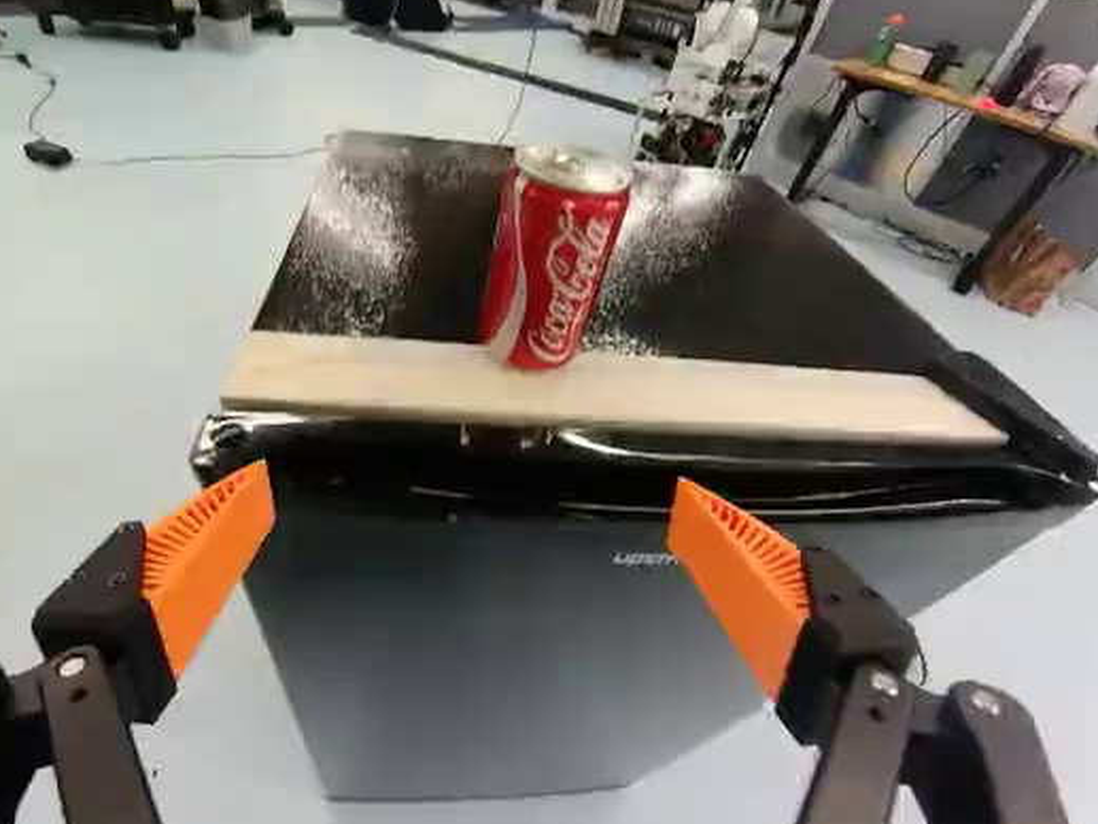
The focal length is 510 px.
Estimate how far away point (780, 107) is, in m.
2.927
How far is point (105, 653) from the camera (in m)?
0.110
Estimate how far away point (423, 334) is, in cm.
30.3
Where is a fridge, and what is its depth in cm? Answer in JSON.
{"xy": [478, 655], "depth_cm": 36.0}
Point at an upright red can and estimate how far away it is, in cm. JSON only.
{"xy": [557, 260], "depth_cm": 23.4}
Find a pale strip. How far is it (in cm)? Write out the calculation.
Pixel: (778, 396)
Opposite edges: (231, 372), (965, 405)
Size in the image = sqrt((965 - 231)^2 + (405 - 372)^2) = 735 px
Actual size ≈ 42.7 cm
Depth = focal length * actual size / size in the image = 510 * 42.7 / 735 = 29.6 cm
